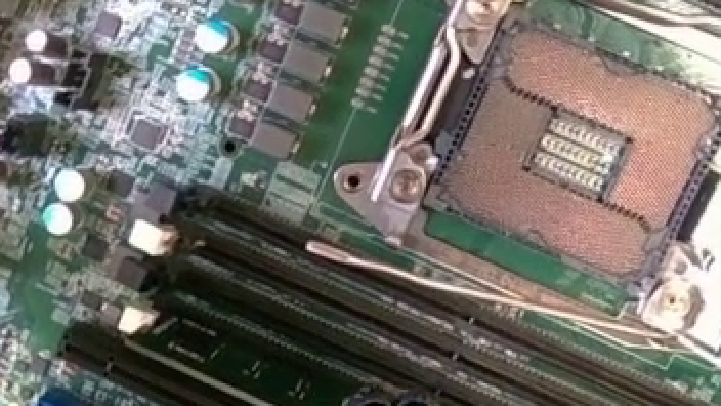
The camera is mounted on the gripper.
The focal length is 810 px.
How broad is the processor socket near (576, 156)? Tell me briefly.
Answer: 58 millimeters, roughly.
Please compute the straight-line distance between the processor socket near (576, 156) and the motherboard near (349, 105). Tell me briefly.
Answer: Estimated: 57 millimeters.
